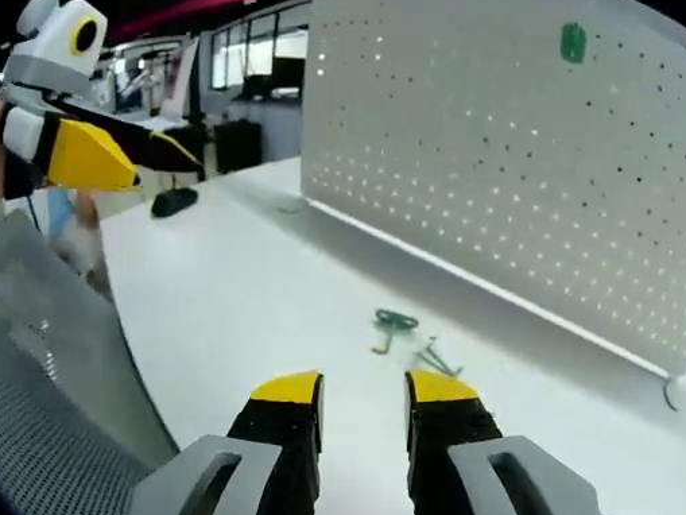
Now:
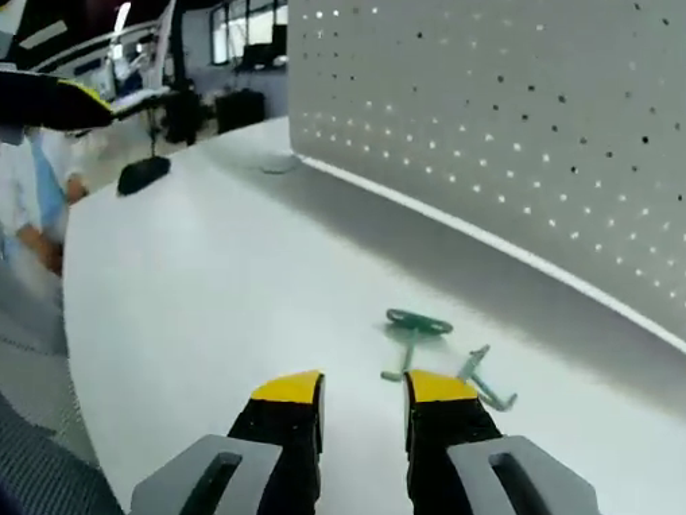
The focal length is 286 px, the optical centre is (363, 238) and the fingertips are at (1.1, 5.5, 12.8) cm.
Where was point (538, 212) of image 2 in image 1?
[501, 256]
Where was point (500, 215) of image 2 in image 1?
[471, 256]
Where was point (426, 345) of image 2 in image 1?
[401, 335]
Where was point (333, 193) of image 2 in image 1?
[334, 230]
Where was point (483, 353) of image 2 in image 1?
[437, 336]
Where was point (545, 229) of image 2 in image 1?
[507, 269]
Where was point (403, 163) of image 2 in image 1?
[390, 212]
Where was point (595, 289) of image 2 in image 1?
[547, 312]
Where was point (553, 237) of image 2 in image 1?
[513, 275]
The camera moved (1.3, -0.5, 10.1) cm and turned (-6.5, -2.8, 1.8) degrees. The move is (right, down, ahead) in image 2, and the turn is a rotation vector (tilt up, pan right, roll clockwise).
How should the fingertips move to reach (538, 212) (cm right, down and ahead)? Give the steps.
Same point in image 1: (501, 256)
Lens distortion: too large to triangulate
Depth ≈ 21.5 cm
Right of the camera ≈ 15.2 cm
Down from the camera ≈ -2.3 cm
Offset = (right, down, depth) - fingertips = (15.2, -2.3, 21.5) - (1.1, 5.5, 12.8) = (14.1, -7.8, 8.7) cm
Between the fingers? no
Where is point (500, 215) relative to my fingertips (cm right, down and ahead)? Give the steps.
Same point in image 1: (471, 256)
Lens distortion: too large to triangulate
Depth ≈ 24.2 cm
Right of the camera ≈ 12.6 cm
Down from the camera ≈ -2.2 cm
Offset = (right, down, depth) - fingertips = (12.6, -2.2, 24.2) - (1.1, 5.5, 12.8) = (11.5, -7.7, 11.4) cm
Between the fingers? no
